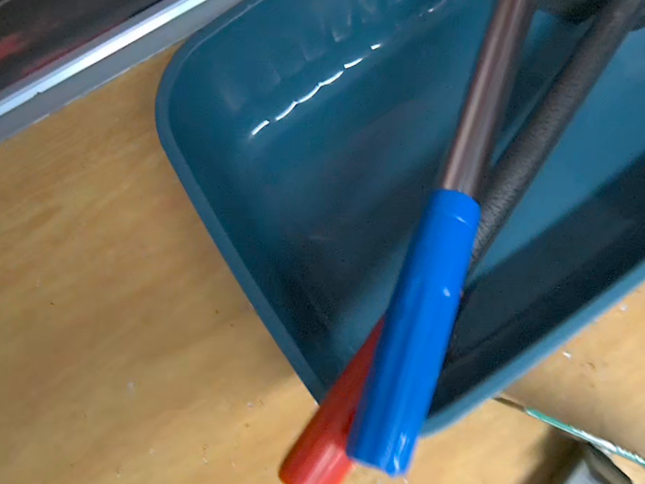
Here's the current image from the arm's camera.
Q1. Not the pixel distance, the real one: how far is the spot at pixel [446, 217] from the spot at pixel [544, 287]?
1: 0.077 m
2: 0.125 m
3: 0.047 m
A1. 2

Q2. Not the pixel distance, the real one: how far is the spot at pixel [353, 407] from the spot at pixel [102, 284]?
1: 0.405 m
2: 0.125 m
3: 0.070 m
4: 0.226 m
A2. 4

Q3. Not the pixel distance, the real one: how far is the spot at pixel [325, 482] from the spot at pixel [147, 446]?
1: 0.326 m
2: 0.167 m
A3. 2

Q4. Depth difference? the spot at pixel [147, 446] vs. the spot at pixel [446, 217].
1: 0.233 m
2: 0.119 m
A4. 2

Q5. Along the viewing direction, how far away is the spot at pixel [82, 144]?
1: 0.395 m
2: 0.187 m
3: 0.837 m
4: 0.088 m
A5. 1

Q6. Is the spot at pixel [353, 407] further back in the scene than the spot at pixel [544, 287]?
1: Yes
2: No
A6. 2

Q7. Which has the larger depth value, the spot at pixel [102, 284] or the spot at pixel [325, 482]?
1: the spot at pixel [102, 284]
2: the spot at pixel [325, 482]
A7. 1

